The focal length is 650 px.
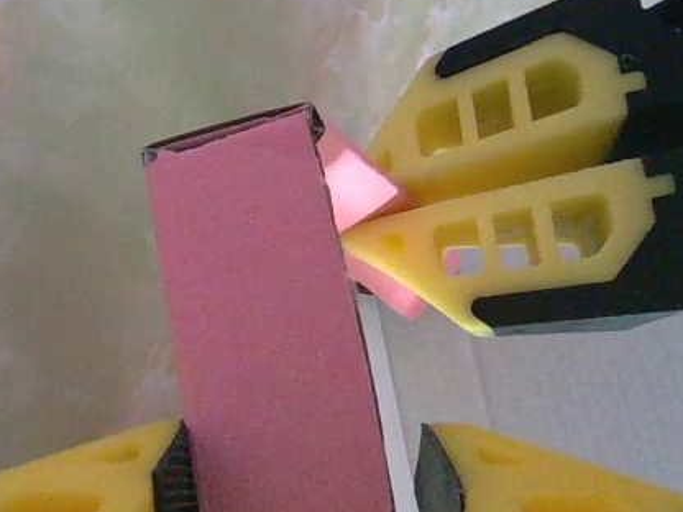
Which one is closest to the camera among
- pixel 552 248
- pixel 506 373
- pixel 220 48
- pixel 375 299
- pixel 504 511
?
pixel 504 511

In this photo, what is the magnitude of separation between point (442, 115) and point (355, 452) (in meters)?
0.077

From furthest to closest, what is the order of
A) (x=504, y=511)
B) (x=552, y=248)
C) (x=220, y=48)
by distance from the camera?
(x=220, y=48) → (x=552, y=248) → (x=504, y=511)

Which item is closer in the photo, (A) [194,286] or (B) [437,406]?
(A) [194,286]

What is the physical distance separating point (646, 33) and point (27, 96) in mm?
134

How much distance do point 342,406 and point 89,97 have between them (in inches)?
4.53

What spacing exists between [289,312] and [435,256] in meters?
0.049

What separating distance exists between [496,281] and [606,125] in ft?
0.113

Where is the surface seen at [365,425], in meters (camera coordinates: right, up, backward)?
(0.003, -0.022, -0.085)

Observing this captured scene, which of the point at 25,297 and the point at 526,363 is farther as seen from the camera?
the point at 526,363

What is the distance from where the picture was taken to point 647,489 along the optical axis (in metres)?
0.073

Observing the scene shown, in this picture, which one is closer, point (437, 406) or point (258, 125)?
point (258, 125)

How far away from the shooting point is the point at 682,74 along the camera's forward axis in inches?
4.38

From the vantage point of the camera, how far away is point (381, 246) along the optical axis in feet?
0.445

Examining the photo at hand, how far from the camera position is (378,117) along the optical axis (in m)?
0.225

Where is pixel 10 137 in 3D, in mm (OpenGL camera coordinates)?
(-78, 28, -146)

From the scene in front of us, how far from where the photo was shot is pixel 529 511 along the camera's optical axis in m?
0.070

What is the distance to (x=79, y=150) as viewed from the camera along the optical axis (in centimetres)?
15.7

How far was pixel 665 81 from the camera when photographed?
0.368 ft

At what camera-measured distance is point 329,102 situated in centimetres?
21.1

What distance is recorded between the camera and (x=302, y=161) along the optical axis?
88 mm

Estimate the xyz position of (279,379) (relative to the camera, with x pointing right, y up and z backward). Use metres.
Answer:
(-0.008, -0.016, -0.087)

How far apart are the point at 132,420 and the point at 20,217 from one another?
0.187 ft
